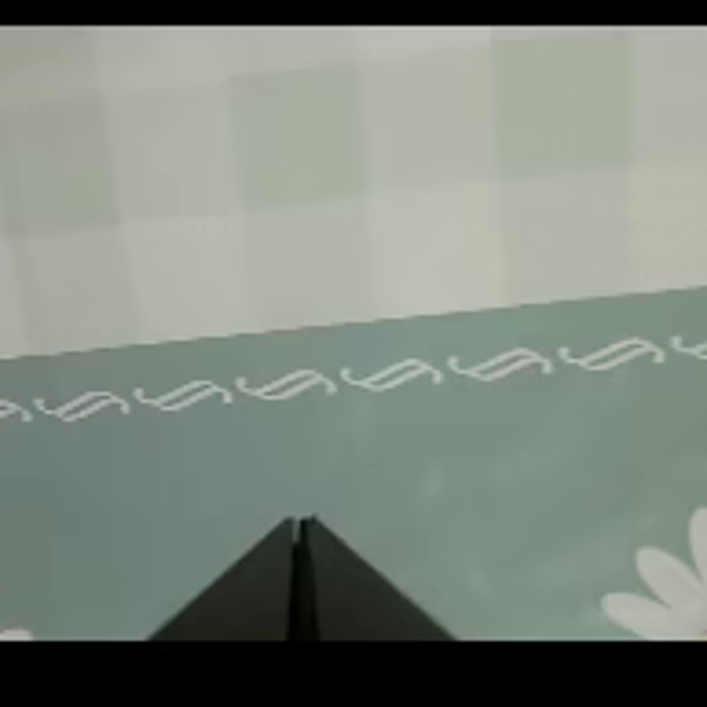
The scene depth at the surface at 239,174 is 27.5 cm.
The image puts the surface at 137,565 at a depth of 30.5 cm.
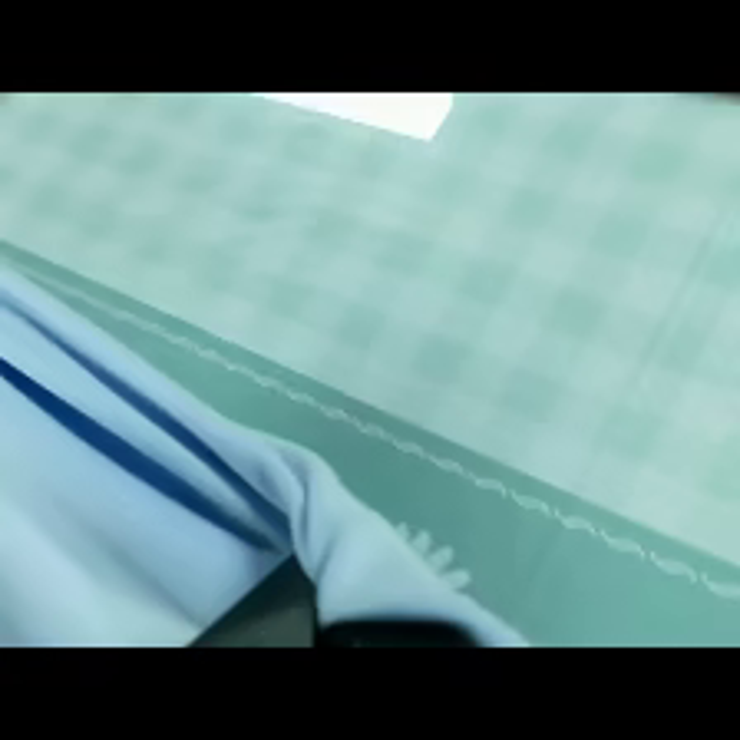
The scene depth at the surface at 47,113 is 57.4 cm.
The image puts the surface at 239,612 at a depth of 14.4 cm.
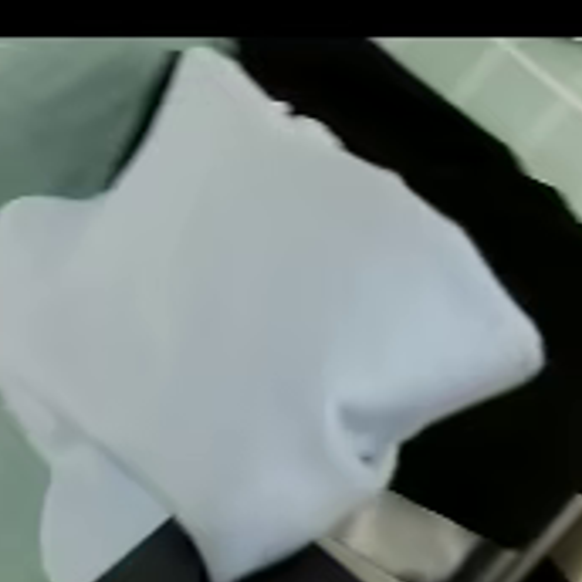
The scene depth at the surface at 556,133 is 47.8 cm.
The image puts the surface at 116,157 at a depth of 47.0 cm.
